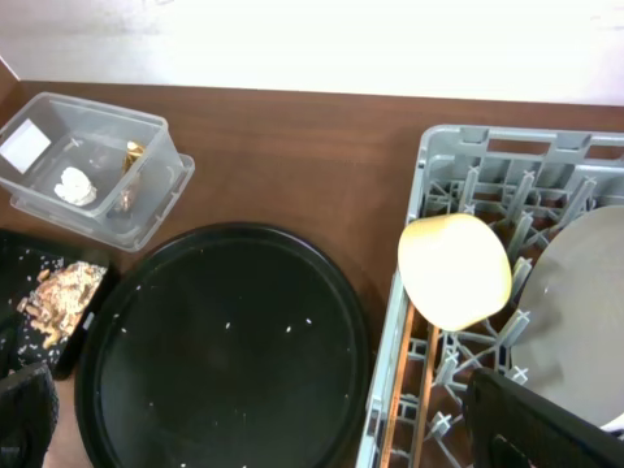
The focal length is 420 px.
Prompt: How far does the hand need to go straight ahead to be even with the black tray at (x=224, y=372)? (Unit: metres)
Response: The black tray at (x=224, y=372) is 0.316 metres ahead.

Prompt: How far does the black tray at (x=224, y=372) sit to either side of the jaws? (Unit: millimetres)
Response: 37 millimetres to the left to line up with the black tray at (x=224, y=372).

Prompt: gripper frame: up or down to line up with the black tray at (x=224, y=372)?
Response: In the gripper's own frame, pointing straight at the black tray at (x=224, y=372) requires the gripper to move down.

